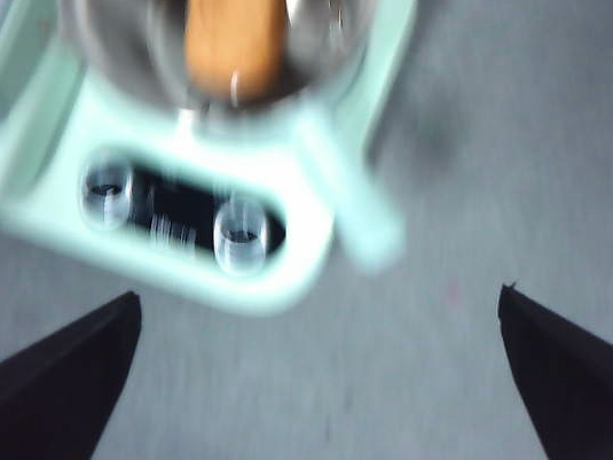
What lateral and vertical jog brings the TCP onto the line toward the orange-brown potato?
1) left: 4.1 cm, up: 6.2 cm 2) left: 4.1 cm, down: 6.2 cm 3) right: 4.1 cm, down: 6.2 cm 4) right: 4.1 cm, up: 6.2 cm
1
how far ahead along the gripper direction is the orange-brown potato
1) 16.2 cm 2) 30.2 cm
1
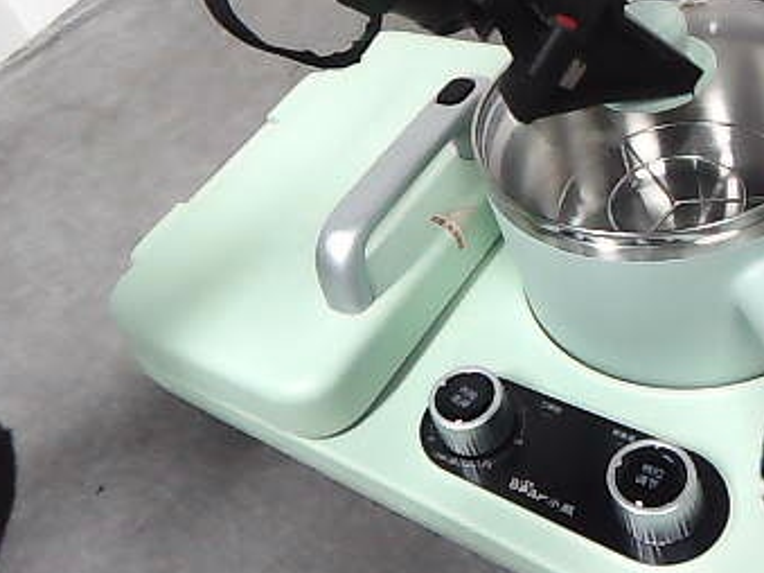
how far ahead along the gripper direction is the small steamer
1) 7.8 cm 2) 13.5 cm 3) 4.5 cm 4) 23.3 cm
4
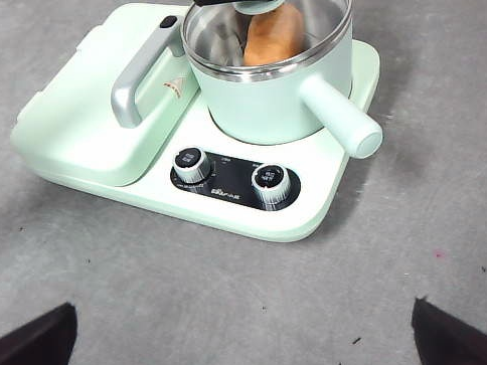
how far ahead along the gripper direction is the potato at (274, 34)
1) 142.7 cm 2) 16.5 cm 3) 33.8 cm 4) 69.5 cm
3
